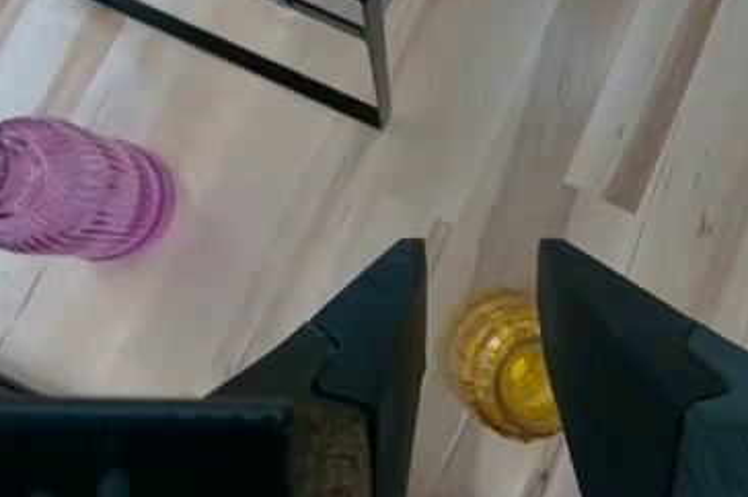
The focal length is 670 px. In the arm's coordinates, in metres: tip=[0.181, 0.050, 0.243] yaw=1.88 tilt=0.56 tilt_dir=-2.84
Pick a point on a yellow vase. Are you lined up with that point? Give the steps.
Yellow vase: at (496, 350)
Spot straight below the gripper: (449, 290)
Error right in the picture ≈ 0.015 m
Error up in the picture ≈ -0.025 m
Picture right, in the arm's axes = (cos(yaw), sin(yaw)) = (cos(1.88), sin(1.88)) = (-0.304, 0.953)
Picture up, in the arm's axes = (-sin(yaw), cos(yaw)) = (-0.953, -0.304)
Move = error right × picture right + error up × picture up = 0.015 × (-0.304, 0.953) + (-0.025) × (-0.953, -0.304) = (0.019, 0.022) m
Target = tip + move = (0.181, 0.050) + (0.019, 0.022) = (0.200, 0.072) m
Length of the move = √(0.019² + 0.022²) = 0.029 m
Lined up (within 0.02 m)? 0.029 ≥ 0.02, so no
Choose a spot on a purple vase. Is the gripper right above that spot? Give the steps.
Purple vase: at (62, 192)
Spot straight below the gripper: (449, 290)
Error right in the picture ≈ -0.166 m
Error up in the picture ≈ 0.039 m
Picture right, in the arm's axes = (cos(yaw), sin(yaw)) = (cos(1.88), sin(1.88)) = (-0.304, 0.953)
Picture up, in the arm's axes = (-sin(yaw), cos(yaw)) = (-0.953, -0.304)
Move = error right × picture right + error up × picture up = -0.166 × (-0.304, 0.953) + 0.039 × (-0.953, -0.304) = (0.013, -0.170) m
Target = tip + move = (0.181, 0.050) + (0.013, -0.170) = (0.194, -0.120) m
Length of the move = √(0.013² + (-0.170)²) = 0.170 m
Lined up (within 0.02 m)? 0.170 ≥ 0.02, so no
